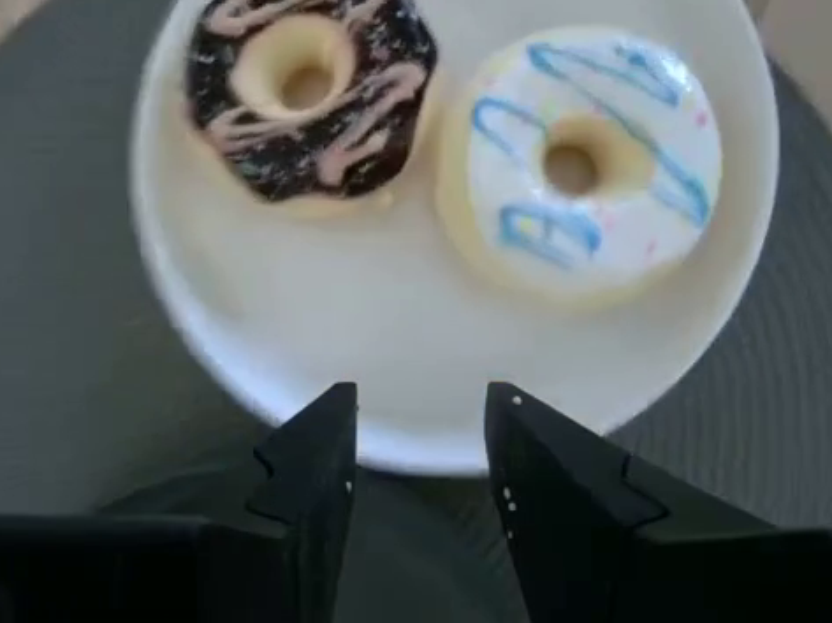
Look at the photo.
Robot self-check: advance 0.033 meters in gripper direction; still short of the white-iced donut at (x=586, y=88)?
yes
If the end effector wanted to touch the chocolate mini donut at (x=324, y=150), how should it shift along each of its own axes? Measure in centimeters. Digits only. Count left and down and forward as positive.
[2.4, -4.3, 7.4]
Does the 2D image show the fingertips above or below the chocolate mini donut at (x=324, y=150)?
below
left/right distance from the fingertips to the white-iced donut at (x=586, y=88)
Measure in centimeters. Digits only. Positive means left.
-4.8
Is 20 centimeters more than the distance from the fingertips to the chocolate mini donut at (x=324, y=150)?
yes
